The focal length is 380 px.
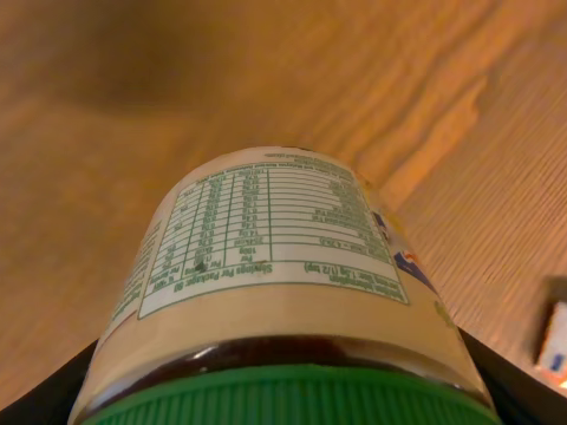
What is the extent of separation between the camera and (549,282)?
0.27m

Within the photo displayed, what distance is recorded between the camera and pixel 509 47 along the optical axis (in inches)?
10.32

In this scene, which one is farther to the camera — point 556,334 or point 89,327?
point 556,334

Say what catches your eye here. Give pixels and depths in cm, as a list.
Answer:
- green lid (275, 400): 4.5 cm
- jar (275, 260): 6.1 cm

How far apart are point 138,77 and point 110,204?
0.07 metres

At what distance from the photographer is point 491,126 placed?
260mm

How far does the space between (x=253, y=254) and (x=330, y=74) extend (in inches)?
7.91

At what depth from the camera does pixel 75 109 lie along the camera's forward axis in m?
0.21

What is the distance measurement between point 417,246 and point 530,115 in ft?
0.40

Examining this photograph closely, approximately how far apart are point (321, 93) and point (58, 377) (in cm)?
21.0

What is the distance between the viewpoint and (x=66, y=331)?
0.696 feet

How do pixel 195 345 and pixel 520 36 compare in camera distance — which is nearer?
pixel 195 345

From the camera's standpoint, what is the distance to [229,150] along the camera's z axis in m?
0.23

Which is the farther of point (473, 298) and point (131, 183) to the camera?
point (473, 298)

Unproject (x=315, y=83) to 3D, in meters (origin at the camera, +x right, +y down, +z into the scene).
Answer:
(0.020, -0.080, 0.236)

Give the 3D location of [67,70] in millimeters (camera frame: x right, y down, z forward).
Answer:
(-120, -79, 208)

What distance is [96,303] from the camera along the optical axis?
0.705 ft

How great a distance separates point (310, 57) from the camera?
235mm
